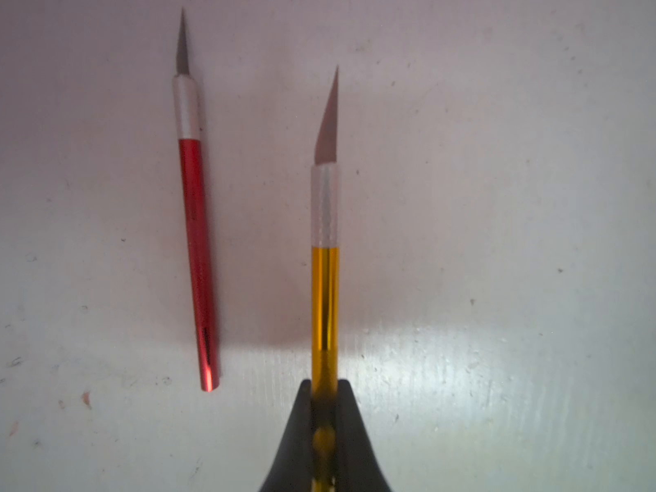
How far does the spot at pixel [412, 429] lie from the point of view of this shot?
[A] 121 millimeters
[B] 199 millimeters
[A] 121 millimeters
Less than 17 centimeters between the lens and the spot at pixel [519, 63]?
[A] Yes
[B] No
[A] Yes
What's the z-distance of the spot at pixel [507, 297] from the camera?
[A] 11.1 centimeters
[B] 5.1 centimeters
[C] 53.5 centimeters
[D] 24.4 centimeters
[A] 11.1 centimeters
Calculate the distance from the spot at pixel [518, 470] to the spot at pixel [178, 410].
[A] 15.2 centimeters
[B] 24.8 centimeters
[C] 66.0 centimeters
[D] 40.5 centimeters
[A] 15.2 centimeters
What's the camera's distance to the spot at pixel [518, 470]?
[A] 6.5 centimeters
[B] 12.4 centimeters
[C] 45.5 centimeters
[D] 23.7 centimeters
[B] 12.4 centimeters
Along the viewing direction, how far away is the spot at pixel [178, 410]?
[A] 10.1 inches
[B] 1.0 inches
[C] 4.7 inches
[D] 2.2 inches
[C] 4.7 inches
